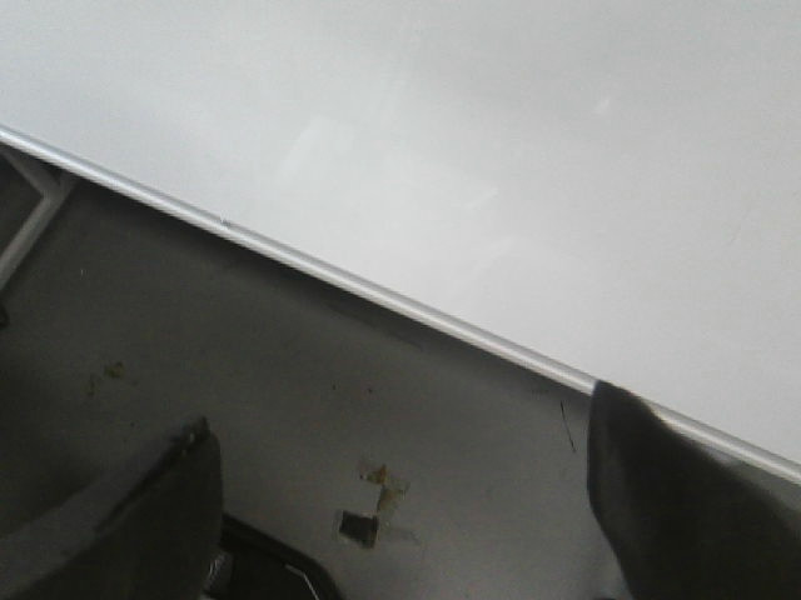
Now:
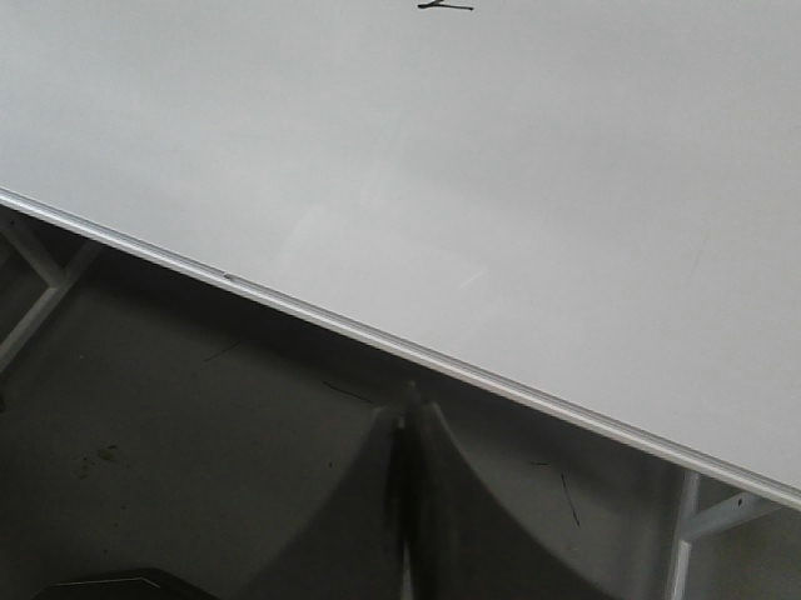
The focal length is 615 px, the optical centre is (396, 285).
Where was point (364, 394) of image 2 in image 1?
[368, 317]
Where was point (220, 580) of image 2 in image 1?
[226, 492]
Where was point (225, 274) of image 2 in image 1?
[221, 221]
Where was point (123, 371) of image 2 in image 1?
[124, 287]
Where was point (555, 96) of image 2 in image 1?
[593, 47]
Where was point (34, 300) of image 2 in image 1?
[29, 212]
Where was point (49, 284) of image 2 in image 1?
[43, 194]
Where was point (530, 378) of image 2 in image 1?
[540, 345]
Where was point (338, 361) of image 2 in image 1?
hidden
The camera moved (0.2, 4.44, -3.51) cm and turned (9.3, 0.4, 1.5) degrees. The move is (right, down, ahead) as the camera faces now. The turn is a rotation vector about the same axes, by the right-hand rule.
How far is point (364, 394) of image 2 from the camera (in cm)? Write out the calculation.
Match in image 1: (368, 317)
Lens distortion: small
With the camera's turn undone = (368, 317) rotated by (-9.3, -0.4, -1.5) degrees = (365, 420)
Disparity in y = 420 − 394 = 26 px
Pixels from centre = 420 − 285 = 135 px
Depth = (focal length × move down − pixels from centre × move ahead) / disparity = (615 × 4.44 − 135 × (-3.51)) / 26 = (2730.6 − (-473.85)) / 26 = 3204.45 / 26 = 123.2 cm
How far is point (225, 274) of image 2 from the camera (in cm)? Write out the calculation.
Match in image 1: (221, 221)
Lens distortion: small
With the camera's turn undone = (221, 221) rotated by (-9.3, -0.4, -1.5) degrees = (217, 326)
Disparity in y = 326 − 274 = 52 px
Pixels from centre = 326 − 285 = 41 px
Depth = (focal length × move down − pixels from centre × move ahead) / disparity = (615 × 4.44 − 41 × (-3.51)) / 52 = (2730.6 − (-143.91)) / 52 = 2874.51 / 52 = 55.3 cm
